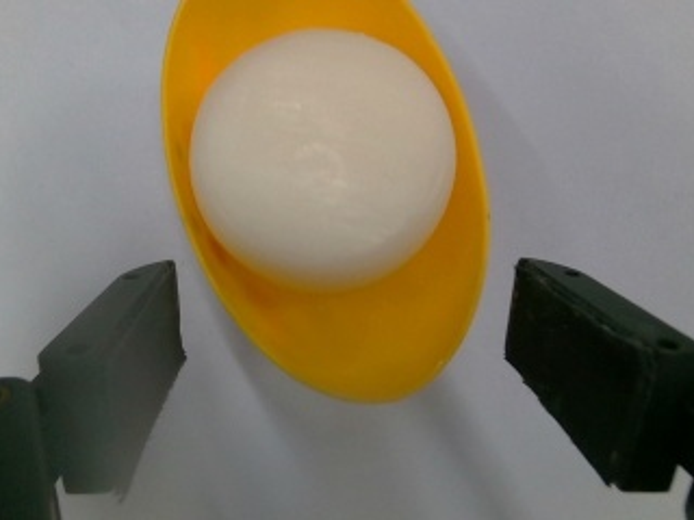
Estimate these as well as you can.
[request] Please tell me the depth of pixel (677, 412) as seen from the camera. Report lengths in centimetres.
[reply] approx. 7.1 cm
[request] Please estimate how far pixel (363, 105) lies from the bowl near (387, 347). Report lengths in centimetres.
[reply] approx. 5.6 cm
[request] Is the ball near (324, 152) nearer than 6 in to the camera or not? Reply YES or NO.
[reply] YES
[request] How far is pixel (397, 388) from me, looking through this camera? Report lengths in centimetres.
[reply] approx. 10.8 cm
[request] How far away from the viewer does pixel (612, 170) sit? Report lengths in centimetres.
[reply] approx. 17.6 cm
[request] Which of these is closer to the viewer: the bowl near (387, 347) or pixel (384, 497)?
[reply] the bowl near (387, 347)
